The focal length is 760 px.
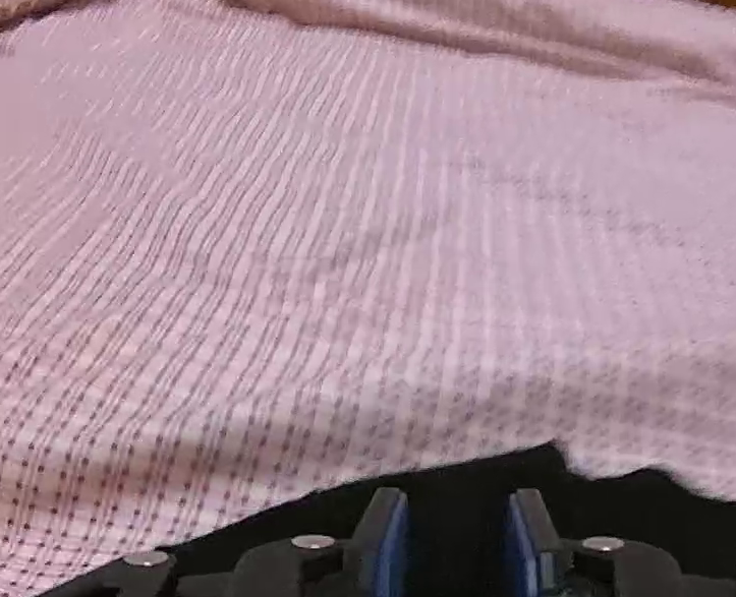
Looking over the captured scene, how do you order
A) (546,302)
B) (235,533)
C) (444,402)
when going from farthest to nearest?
1. (546,302)
2. (444,402)
3. (235,533)

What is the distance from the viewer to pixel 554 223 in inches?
15.97

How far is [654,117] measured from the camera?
61.4 cm

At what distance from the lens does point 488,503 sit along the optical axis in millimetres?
217

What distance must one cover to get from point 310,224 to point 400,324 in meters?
0.11

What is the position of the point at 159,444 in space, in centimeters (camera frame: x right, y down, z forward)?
(-6.6, 4.5, 22.8)

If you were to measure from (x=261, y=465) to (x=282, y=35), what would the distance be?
0.57 meters

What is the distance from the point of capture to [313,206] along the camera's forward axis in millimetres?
402

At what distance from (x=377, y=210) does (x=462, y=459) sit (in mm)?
190

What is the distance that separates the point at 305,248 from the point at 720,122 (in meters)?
0.46

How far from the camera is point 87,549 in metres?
0.21

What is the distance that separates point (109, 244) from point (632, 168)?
33.9 centimetres

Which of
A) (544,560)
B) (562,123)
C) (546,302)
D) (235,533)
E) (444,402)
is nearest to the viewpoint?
(544,560)

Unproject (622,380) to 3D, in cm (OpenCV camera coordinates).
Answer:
(9.5, 3.1, 27.5)

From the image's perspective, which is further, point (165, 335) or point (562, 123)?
point (562, 123)

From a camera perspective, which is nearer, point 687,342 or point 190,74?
point 687,342

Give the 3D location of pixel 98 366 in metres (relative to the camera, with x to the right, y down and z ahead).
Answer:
(-0.099, 0.024, 0.266)

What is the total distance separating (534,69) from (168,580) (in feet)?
2.27

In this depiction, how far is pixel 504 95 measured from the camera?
2.020 feet

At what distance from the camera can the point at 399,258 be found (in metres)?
0.36

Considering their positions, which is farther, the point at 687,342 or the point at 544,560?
the point at 687,342

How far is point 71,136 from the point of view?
471 mm

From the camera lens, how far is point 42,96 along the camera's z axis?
54.1 centimetres
